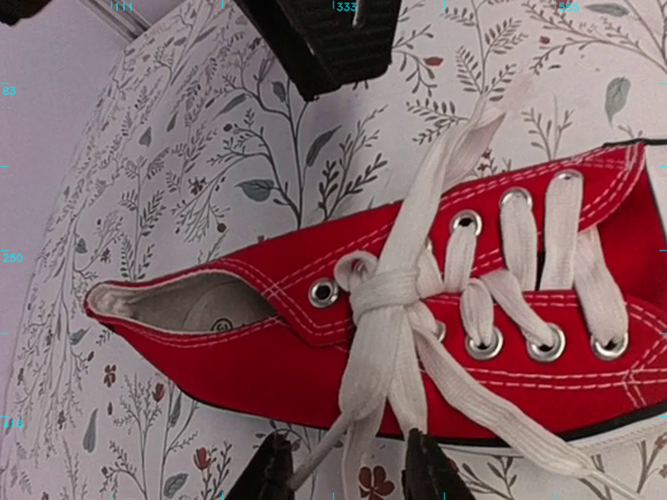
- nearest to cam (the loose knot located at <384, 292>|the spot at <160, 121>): the loose knot located at <384, 292>
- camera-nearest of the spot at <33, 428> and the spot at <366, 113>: the spot at <366, 113>
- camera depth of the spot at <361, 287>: 4 inches
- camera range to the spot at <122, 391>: 10 inches
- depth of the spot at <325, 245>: 5 inches
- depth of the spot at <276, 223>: 9 inches
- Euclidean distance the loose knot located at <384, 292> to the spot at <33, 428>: 15 inches
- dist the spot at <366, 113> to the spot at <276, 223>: 3 inches
